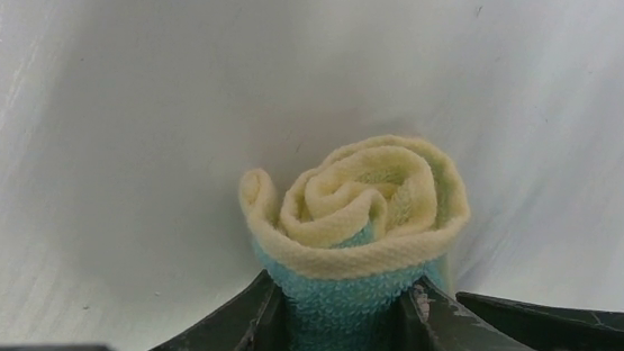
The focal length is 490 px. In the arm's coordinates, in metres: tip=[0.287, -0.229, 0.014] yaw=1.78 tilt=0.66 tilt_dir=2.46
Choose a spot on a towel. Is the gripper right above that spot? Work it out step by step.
Towel: at (359, 232)
Spot straight below the gripper: (328, 244)
Error right in the picture ≈ -0.011 m (as if seen from straight overhead; perspective puts the point's pixel right of the landing spot)
Error up in the picture ≈ 0.027 m
Picture right, in the arm's axes = (cos(yaw), sin(yaw)) = (cos(1.78), sin(1.78)) = (-0.208, 0.978)
Picture up, in the arm's axes = (-sin(yaw), cos(yaw)) = (-0.978, -0.208)
Move = error right * picture right + error up * picture up = -0.011 * (-0.208, 0.978) + 0.027 * (-0.978, -0.208) = (-0.024, -0.016) m
New position = tip + move = (0.287, -0.229) + (-0.024, -0.016) = (0.263, -0.245) m
Distance to move = sqrt((-0.024)^2 + (-0.016)^2) = 0.029 m
Lined up (within 0.02 m)? 0.029 >= 0.02, so no
